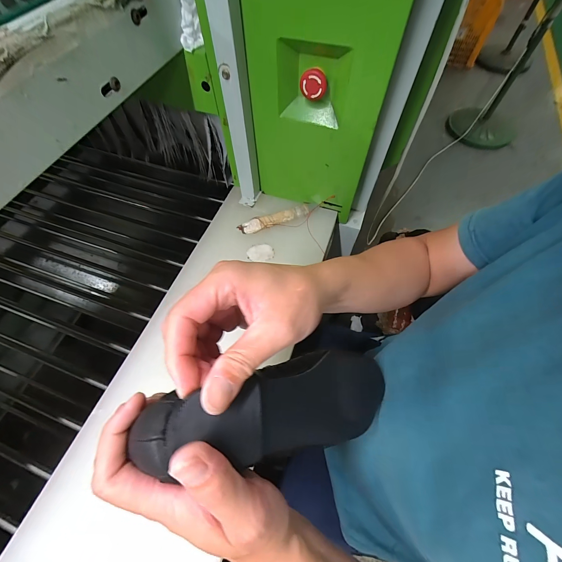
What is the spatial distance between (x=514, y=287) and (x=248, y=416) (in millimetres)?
239

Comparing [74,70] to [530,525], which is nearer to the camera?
[530,525]

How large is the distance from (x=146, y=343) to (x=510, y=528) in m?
0.453

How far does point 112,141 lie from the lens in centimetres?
63.9

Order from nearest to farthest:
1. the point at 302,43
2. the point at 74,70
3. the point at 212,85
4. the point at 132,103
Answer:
the point at 74,70, the point at 302,43, the point at 212,85, the point at 132,103

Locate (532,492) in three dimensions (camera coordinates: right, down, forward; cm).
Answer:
(15.7, 13.2, 16.7)

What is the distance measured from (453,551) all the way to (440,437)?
0.243 feet

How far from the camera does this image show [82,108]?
0.279m

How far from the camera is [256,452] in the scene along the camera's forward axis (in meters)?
0.182

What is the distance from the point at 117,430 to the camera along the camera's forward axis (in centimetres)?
17.4

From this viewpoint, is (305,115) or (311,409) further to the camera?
(305,115)

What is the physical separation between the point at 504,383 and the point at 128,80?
1.587 feet

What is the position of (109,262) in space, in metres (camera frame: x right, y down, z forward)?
(-0.548, -0.058, 0.848)

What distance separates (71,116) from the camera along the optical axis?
274 mm

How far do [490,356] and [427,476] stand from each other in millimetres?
118

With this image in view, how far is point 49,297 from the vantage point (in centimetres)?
75.4

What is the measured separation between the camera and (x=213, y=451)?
15.0 cm

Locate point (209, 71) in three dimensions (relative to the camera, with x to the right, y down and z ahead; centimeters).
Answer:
(-10.6, -31.2, 39.7)

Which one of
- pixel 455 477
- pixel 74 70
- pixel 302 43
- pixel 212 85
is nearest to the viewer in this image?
pixel 455 477

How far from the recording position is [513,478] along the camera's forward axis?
0.585 feet

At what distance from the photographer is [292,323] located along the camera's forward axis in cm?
18.9

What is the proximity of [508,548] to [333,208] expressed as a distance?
49.5 centimetres
